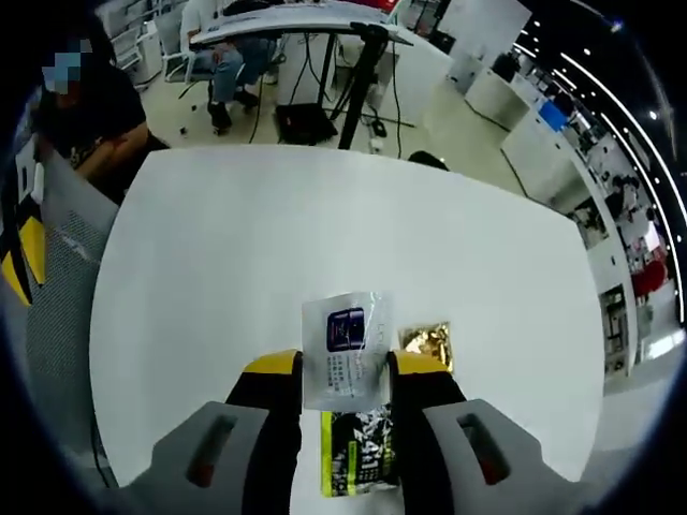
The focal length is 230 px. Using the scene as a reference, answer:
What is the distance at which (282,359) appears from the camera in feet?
0.309

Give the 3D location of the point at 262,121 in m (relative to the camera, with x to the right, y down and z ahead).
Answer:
(-0.585, -0.930, 1.335)

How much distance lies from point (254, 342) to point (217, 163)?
232mm

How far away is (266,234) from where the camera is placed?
228mm

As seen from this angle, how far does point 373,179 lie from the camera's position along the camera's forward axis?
0.961 ft

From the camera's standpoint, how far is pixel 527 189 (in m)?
1.776

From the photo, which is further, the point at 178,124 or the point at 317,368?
the point at 178,124

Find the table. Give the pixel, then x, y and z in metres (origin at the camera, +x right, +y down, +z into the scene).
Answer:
(267, 247), at (-0.079, -0.006, 0.223)

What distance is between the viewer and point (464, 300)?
0.246 meters

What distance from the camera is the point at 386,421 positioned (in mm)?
171

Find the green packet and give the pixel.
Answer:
[356,464]

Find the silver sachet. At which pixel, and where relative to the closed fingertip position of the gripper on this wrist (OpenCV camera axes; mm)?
(342, 351), offset (-13, -4, -16)

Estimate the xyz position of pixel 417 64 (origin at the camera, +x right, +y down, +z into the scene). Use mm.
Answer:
(507, -1333, 1131)

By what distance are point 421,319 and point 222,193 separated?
26.7 centimetres

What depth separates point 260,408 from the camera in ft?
0.187

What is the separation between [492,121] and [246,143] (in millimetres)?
3346

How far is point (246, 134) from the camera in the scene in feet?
4.138

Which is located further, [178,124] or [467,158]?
[467,158]

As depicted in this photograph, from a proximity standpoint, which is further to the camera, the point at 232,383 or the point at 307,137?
the point at 307,137

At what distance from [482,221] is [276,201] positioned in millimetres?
306
